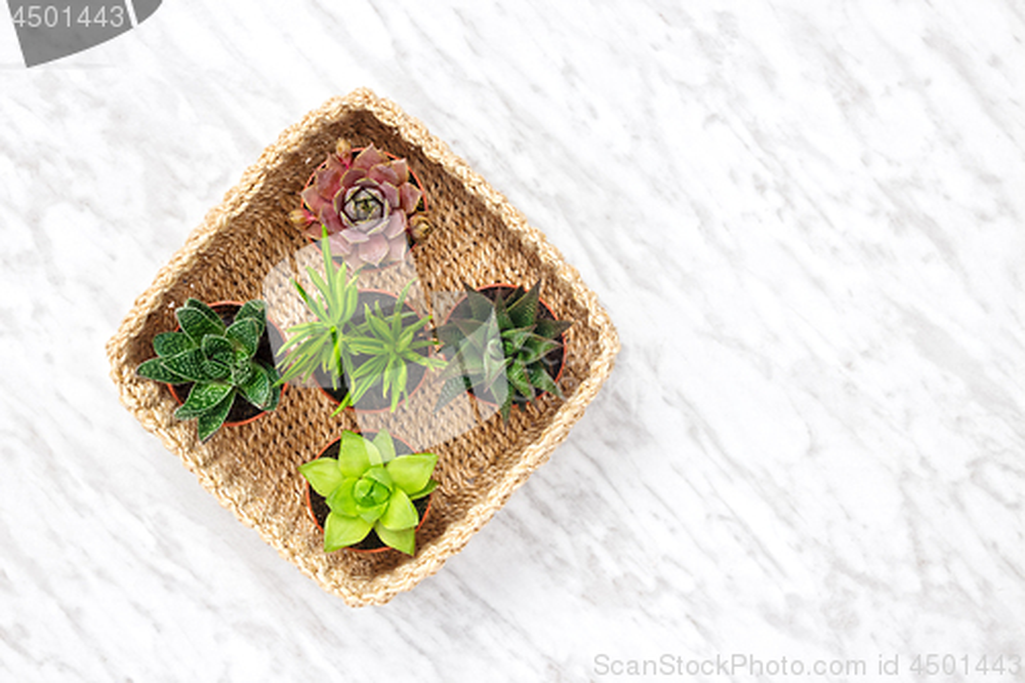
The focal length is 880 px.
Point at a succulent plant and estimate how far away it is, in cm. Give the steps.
Pixel: (324, 329)
Edges: (308, 380), (324, 234)
Size in the image = √((324 - 308)² + (380 - 234)²) = 147 px
Real size ≈ 6.2 cm
Distance = focal length · real size / size in the image = 880 · 6.2 / 147 = 37.1 cm
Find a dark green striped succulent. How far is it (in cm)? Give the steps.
Pixel: (214, 364)
Edges: (165, 333), (275, 403)
Size in the image = √((275 - 165)² + (403 - 333)²) = 130 px
Real size ≈ 5.7 cm
Distance = focal length · real size / size in the image = 880 · 5.7 / 130 = 38.6 cm
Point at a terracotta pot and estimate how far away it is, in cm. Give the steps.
Pixel: (314, 493)
Edges: (310, 517), (433, 495)
Size in the image = √((433 - 310)² + (517 - 495)²) = 125 px
Real size ≈ 5.8 cm
Distance = focal length · real size / size in the image = 880 · 5.8 / 125 = 40.8 cm
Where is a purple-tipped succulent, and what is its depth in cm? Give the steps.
Pixel: (361, 206)
Edges: (318, 169), (408, 247)
Size in the image = √((408 - 318)² + (247 - 169)²) = 119 px
Real size ≈ 5.3 cm
Distance = focal length · real size / size in the image = 880 · 5.3 / 119 = 39.2 cm
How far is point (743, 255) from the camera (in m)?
0.45
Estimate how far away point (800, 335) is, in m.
0.45
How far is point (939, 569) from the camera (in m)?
0.46
